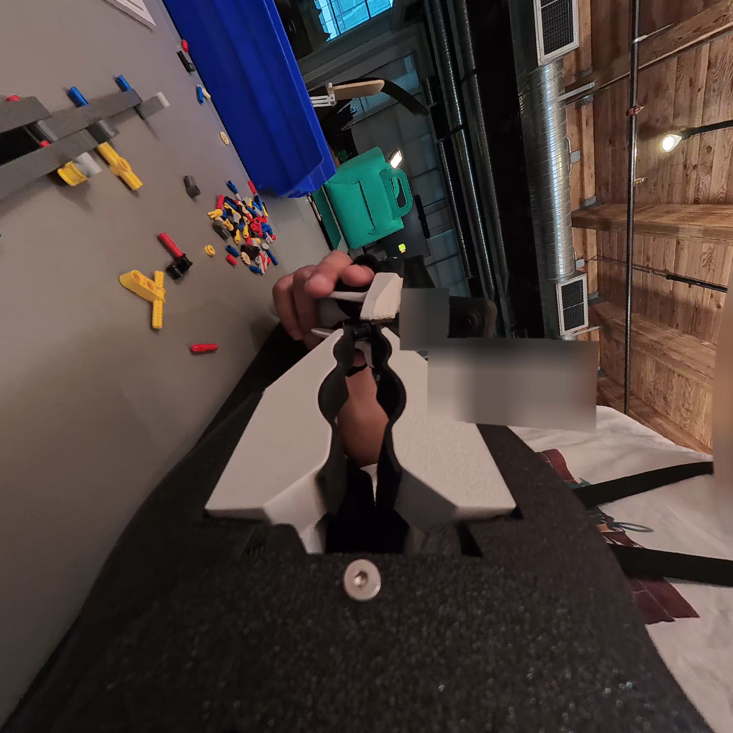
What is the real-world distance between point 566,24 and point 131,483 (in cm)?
403.5

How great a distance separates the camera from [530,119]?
10.055ft

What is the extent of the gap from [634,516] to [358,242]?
1342 millimetres

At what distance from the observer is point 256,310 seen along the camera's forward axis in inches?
11.91

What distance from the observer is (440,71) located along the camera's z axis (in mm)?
4737

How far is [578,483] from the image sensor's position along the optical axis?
0.270 metres

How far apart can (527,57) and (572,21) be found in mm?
379

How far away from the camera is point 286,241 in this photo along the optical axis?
1.552 feet

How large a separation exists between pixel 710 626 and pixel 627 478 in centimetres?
11.1

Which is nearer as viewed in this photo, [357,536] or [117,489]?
[117,489]

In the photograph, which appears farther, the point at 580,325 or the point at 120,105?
the point at 580,325

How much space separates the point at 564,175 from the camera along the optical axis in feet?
10.187

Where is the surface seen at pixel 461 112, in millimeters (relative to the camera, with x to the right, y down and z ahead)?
(1419, -3793, 4598)

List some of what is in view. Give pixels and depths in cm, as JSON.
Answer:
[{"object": "blue bin", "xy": [254, 99], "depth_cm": 36.4}, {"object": "grey worktop", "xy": [79, 396], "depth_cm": 12.4}]

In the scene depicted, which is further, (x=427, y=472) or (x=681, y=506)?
(x=681, y=506)

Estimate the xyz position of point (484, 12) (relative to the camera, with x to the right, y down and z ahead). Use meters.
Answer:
(1.341, -4.028, 3.502)

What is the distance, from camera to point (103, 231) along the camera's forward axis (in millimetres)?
161

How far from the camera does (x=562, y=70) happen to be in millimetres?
2714
